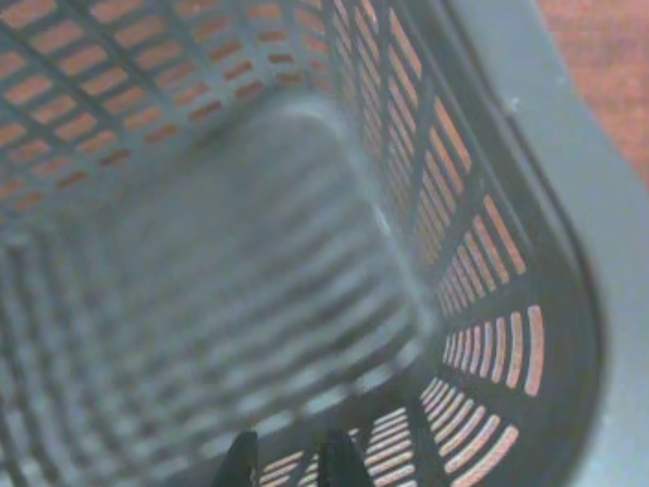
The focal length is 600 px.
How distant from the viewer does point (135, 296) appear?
42.2cm

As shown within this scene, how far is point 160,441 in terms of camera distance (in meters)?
0.40

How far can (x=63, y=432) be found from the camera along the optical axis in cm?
41.3

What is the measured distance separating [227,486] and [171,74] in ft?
1.09

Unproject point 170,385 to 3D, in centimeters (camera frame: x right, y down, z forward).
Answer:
(-10.7, 9.7, 40.6)

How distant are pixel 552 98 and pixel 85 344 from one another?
1.233ft

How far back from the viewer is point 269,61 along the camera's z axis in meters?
0.39

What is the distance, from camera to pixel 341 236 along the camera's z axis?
1.328 ft

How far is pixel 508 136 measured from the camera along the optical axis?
146mm

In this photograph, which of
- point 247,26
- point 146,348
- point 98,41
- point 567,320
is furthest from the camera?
point 146,348

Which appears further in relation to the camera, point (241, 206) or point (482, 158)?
point (241, 206)

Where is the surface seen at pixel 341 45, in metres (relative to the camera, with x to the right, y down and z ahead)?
(0.008, -0.105, 0.317)

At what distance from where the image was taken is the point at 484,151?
16.4 cm

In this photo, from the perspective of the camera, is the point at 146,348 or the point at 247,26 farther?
the point at 146,348

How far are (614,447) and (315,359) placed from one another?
27.8 cm

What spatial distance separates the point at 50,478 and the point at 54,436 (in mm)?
29

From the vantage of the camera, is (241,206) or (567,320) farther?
(241,206)

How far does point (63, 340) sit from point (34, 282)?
0.170 feet

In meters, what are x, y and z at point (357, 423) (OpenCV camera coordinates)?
(0.020, 0.112, 0.374)

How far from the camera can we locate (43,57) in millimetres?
314

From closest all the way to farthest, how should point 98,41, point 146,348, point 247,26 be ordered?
point 98,41, point 247,26, point 146,348

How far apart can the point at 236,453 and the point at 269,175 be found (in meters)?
0.34

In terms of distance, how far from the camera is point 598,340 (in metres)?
0.13
